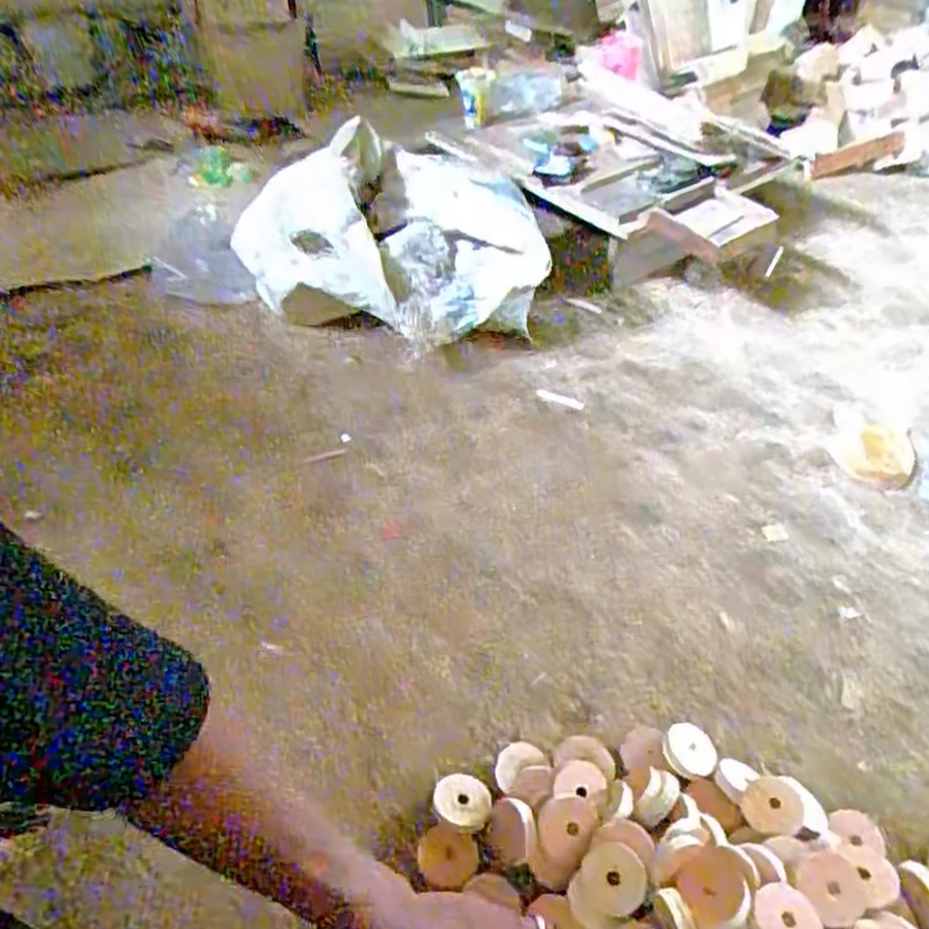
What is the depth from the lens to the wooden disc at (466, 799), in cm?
66.2
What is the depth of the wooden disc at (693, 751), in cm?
70.6
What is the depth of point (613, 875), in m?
0.593
